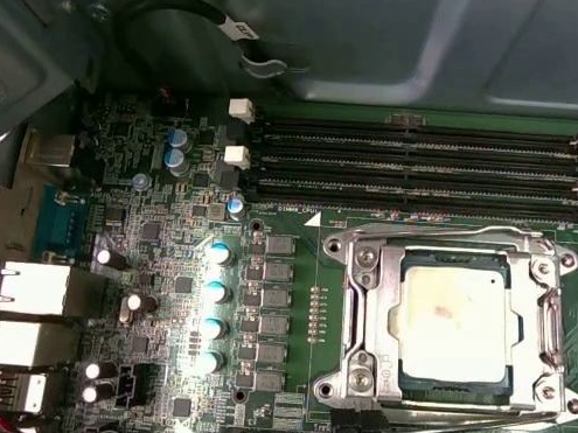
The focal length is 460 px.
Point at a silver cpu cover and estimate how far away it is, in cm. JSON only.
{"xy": [457, 308], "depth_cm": 17.4}
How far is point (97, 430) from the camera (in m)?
0.16
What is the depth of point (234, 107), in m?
0.18
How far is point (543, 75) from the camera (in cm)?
17.4
